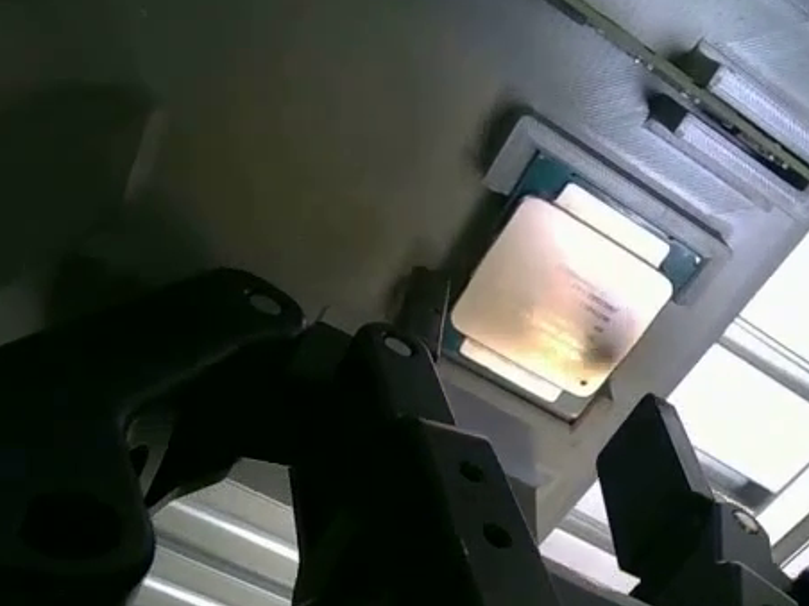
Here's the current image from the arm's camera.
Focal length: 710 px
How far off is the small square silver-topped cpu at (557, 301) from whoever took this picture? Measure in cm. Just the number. 16.5
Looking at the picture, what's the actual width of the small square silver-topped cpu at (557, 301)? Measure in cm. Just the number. 4.1
